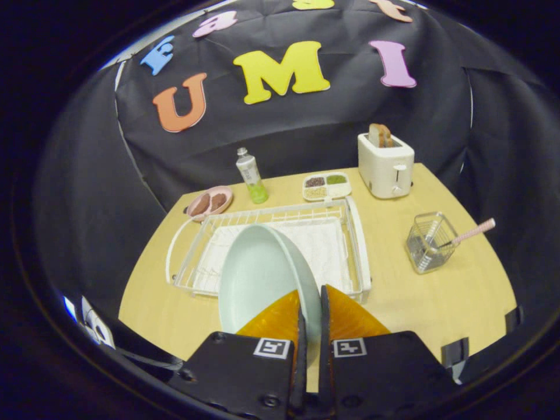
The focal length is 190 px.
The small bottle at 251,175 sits 60.9 cm from the camera.
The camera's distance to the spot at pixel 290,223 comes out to 52.2 cm.
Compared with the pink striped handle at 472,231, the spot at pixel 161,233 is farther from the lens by 50.5 cm.
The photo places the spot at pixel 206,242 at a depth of 55.2 cm.
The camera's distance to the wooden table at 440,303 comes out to 22.1 cm.
